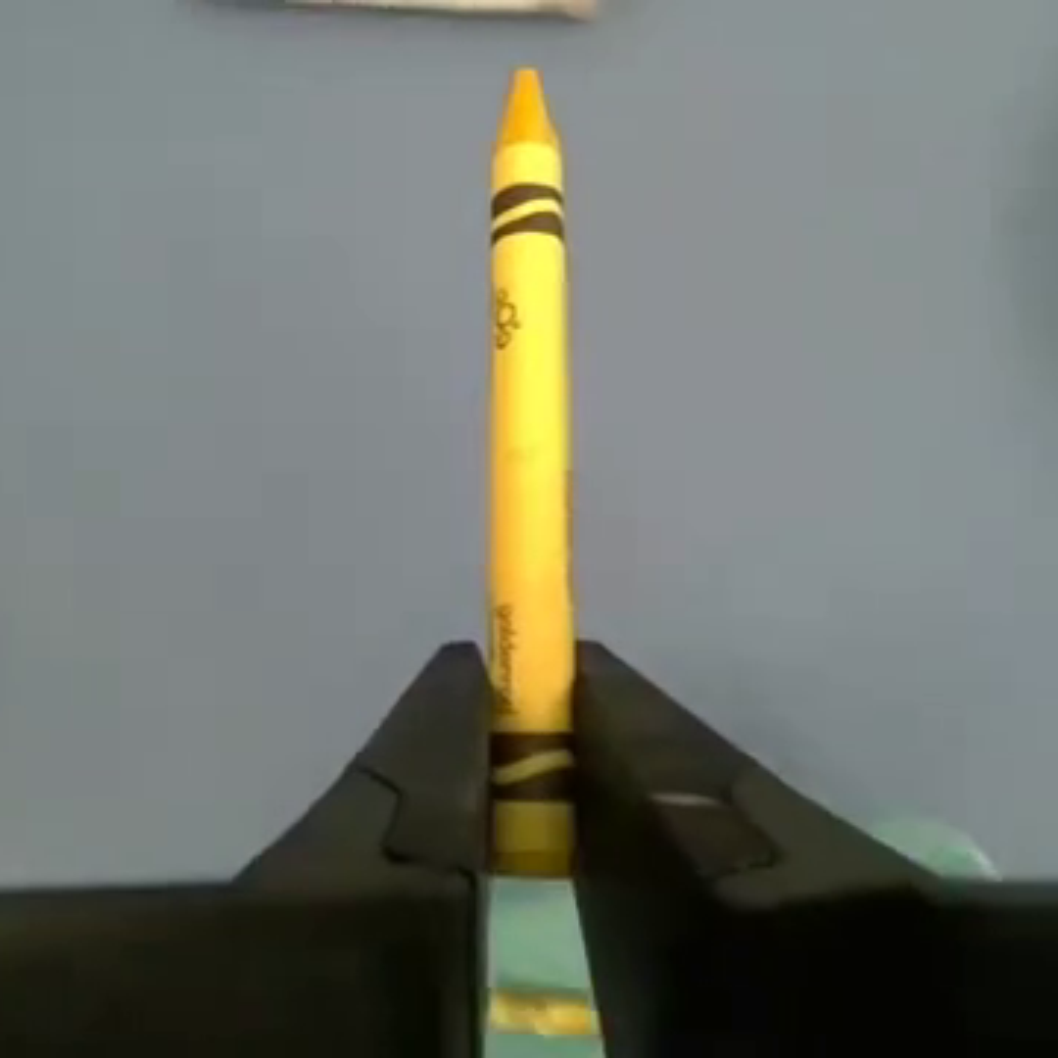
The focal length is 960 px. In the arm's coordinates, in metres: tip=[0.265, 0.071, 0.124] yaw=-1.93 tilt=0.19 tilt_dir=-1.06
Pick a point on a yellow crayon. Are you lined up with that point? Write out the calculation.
Yellow crayon: pixel (527, 442)
Where the gripper would land: (427, 487)
Error right in the image ≈ -0.004 m
Error up in the image ≈ 0.030 m
Image right, in the arm's axes = (cos(yaw), sin(yaw)) = (cos(-1.93), sin(-1.93)) = (-0.352, -0.936)
Image up, in the arm's axes = (-sin(yaw), cos(yaw)) = (0.936, -0.352)
Move = error right × image right + error up × image up = -0.004 × (-0.352, -0.936) + 0.030 × (0.936, -0.352) = (0.029, -0.007) m
Goal = tip + move = (0.265, 0.071) + (0.029, -0.007) = (0.294, 0.064) m
Distance to move = √(0.029² + (-0.007)²) = 0.030 m
Lined up (within 0.02 m)? 0.030 ≥ 0.02, so no
